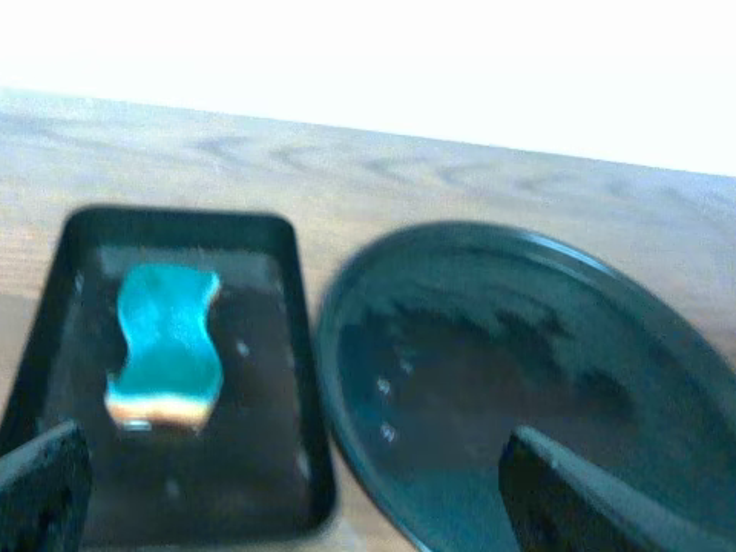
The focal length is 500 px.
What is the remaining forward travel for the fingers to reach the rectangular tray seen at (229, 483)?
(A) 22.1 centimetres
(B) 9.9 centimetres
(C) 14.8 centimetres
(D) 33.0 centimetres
(C)
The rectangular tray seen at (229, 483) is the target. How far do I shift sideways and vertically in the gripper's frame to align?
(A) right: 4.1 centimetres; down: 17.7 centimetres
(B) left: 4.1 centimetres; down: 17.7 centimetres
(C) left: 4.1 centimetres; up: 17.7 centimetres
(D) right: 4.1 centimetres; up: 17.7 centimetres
(B)
